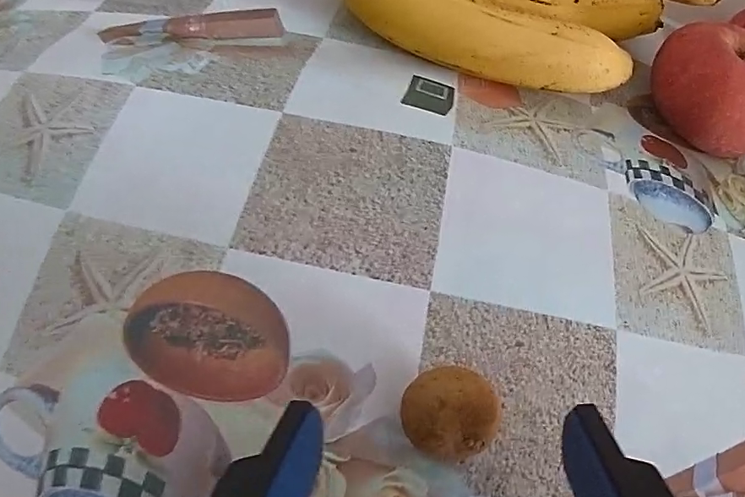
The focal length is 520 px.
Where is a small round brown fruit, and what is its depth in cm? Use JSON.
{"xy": [449, 405], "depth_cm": 12.6}
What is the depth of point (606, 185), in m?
0.206
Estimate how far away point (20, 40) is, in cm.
18.1
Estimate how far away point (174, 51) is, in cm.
19.5
